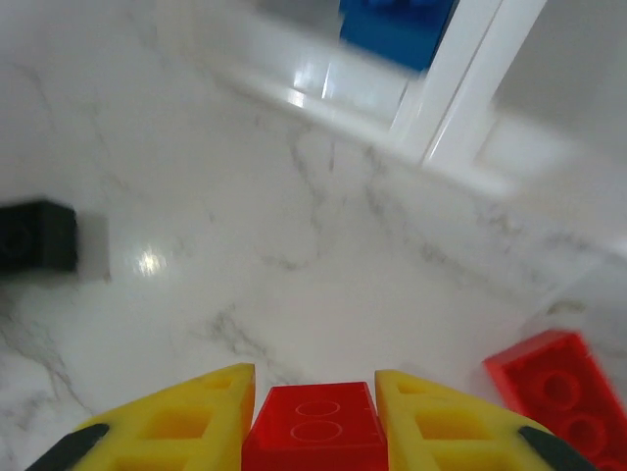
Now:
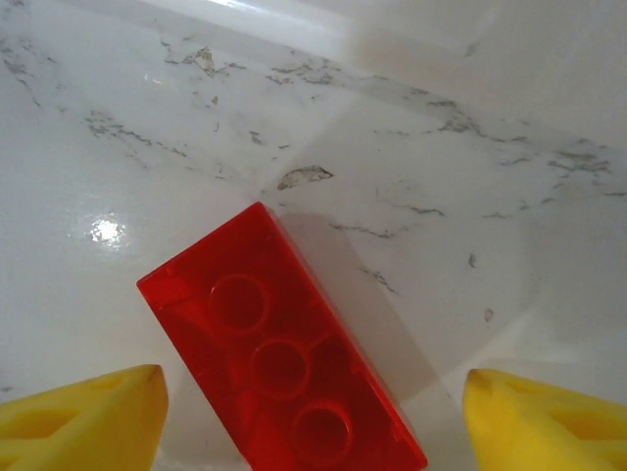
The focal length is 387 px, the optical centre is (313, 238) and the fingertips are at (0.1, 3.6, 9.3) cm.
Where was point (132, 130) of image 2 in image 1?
[453, 260]
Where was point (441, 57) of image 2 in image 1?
out of view
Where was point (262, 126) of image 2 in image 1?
[537, 270]
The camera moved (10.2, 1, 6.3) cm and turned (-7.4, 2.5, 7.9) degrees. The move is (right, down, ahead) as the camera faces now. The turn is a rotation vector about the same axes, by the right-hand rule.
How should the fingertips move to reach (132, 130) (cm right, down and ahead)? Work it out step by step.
Same point in image 1: (453, 260)
Lens distortion: small
Without the rotation = (453, 260) rotated by (7.4, -2.5, -7.9) degrees = (433, 192)
Parallax in x = 433 - 132 = 301 px
Pixels from centre = 433 - 313 = 120 px
Depth = (focal length × move right - pixels from centre × move ahead) / parallax = (387 × 10.2 - 120 × 6.3) / 301 = (3947.4 - 756) / 301 = 3191.4 / 301 = 10.6 cm
Right of the camera = (x - centre x) × depth / focal length = (132 - 313) × 10.6 / 387 = -5.0 cm
Down from the camera = (y - centre y) × depth / focal length = (130 - 238) × 10.6 / 387 = -3.0 cm
Offset = (right, down, depth) - fingertips = (-5.0, -3.0, 10.6) - (0.1, 3.6, 9.3) = (-5.1, -6.6, 1.3) cm
Between the fingers? no
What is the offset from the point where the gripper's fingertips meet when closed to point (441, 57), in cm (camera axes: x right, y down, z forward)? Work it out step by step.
Same point in image 1: out of view, so can't triangulate
Estimated depth ≈ 9.5 cm
Right of the camera = (x - centre x) × depth / focal length = (441 - 313) × 9.5 / 387 = 3.1 cm
Down from the camera = (y - centre y) × depth / focal length = (57 - 238) × 9.5 / 387 = -4.4 cm
Offset = (right, down, depth) - fingertips = (3.1, -4.4, 9.5) - (0.1, 3.6, 9.3) = (3.0, -8.0, 0.2) cm
Between the fingers? no
